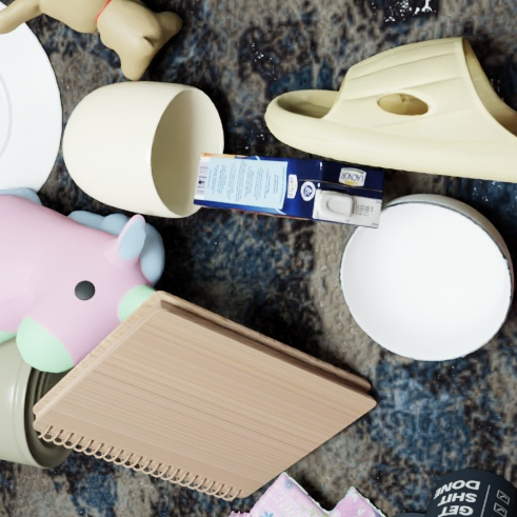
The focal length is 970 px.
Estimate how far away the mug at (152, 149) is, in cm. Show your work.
Endpoints: (61, 148), (224, 148)
Real size ≈ 12.4 cm
Apparent size = 224 - 61 = 163 px
Depth = focal length * real size / apparent size = 970 * 12.4 / 163 = 73.8 cm
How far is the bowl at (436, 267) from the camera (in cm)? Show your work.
Endpoints: (339, 277), (512, 277)
Real size ≈ 11.9 cm
Apparent size = 512 - 339 = 173 px
Depth = focal length * real size / apparent size = 970 * 11.9 / 173 = 66.7 cm
